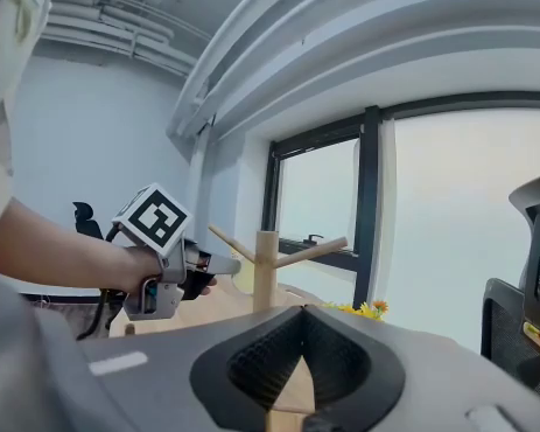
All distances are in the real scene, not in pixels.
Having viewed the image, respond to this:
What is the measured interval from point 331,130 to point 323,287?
1.032 metres

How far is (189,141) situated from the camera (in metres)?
1.987

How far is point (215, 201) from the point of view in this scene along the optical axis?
68.38 inches

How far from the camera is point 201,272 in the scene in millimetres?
264

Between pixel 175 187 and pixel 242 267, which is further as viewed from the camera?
pixel 175 187

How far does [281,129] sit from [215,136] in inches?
36.90

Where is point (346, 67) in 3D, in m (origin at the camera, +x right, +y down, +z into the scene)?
(0.349, -0.750, 0.669)

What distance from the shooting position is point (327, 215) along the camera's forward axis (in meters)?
1.092

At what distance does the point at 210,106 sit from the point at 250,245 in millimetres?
1165

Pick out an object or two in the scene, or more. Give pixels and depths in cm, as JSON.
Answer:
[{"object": "mug tree", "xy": [265, 265], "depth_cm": 15.5}]

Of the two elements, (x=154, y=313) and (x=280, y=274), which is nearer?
(x=154, y=313)

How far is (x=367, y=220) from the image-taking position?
0.781m

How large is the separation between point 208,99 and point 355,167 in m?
1.201

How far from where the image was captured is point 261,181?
147.5cm

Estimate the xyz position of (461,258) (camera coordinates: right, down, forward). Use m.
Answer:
(0.823, 0.190, 0.484)

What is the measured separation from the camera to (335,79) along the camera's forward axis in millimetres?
719

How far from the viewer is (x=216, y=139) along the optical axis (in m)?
1.878

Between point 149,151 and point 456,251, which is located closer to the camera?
point 456,251
